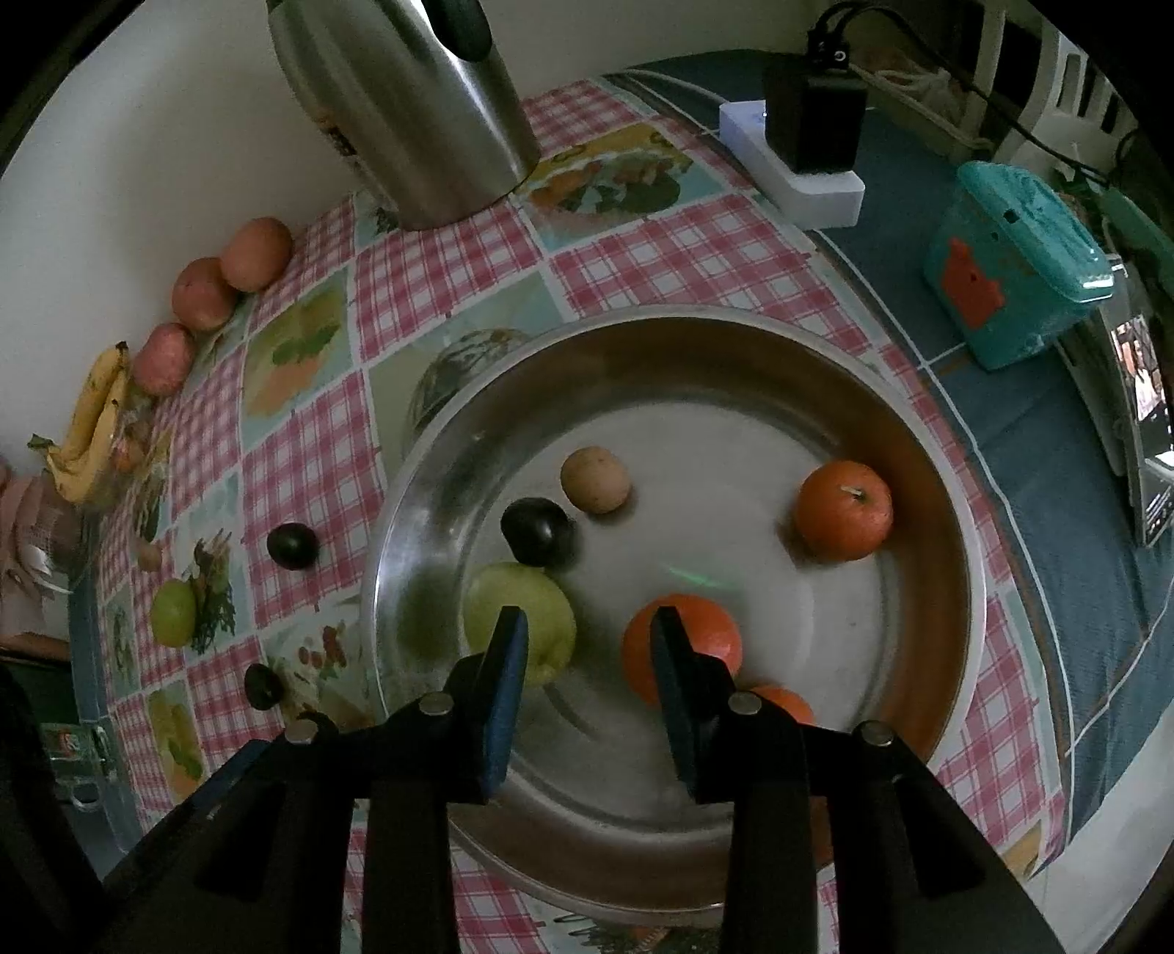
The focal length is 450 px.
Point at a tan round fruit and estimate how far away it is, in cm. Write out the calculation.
Position in the image: (596, 479)
Edges: (568, 454), (624, 510)
Size in pixels = √((624 - 568)² + (510 - 454)²) = 79 px
Physical size ≈ 3.0 cm
Distance from the camera = focal length × physical size / size in pixels = 450 × 3.0 / 79 = 17.1 cm
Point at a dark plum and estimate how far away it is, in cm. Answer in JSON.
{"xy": [538, 528], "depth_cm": 16.8}
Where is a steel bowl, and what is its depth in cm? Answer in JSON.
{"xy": [932, 528], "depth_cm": 12.8}
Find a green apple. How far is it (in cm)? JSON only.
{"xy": [549, 612], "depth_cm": 15.4}
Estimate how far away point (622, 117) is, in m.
0.249
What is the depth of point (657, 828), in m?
0.143
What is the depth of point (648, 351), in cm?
17.2
